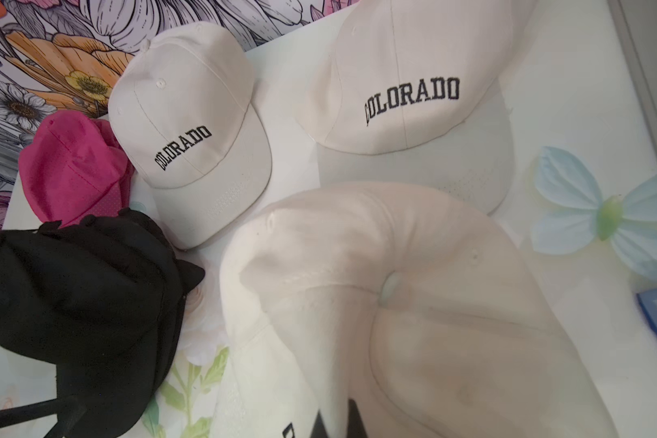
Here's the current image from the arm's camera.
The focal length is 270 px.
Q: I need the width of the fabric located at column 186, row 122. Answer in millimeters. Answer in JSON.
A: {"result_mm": 164}
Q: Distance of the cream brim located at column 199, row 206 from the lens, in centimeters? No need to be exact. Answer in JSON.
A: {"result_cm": 34}
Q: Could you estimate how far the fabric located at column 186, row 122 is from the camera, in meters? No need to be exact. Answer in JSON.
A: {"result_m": 0.30}
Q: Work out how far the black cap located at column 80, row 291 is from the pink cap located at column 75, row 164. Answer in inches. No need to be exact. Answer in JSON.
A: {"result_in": 9}
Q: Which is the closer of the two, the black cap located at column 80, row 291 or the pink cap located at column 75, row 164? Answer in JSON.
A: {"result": "black cap"}
